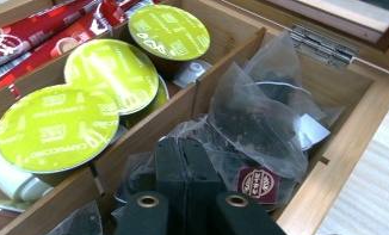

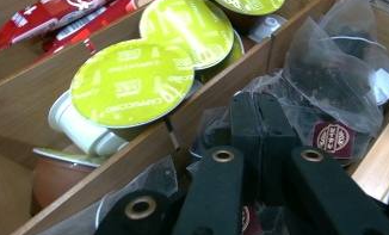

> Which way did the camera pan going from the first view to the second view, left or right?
left
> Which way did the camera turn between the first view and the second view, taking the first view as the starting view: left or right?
left
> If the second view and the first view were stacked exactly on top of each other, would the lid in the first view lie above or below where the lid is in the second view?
below
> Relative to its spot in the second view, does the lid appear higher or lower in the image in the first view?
lower
